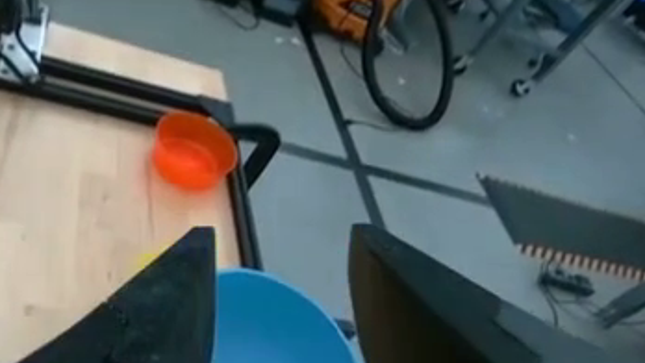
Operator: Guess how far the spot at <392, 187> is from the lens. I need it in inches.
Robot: ~104.4 in
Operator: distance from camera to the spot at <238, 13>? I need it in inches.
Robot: ~119.3 in
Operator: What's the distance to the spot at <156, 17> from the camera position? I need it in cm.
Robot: ~261.0 cm
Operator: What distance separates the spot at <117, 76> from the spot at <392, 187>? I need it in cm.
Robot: ~192.1 cm
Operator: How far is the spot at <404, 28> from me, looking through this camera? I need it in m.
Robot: ~3.724 m
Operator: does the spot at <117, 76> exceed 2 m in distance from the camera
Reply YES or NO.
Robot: NO
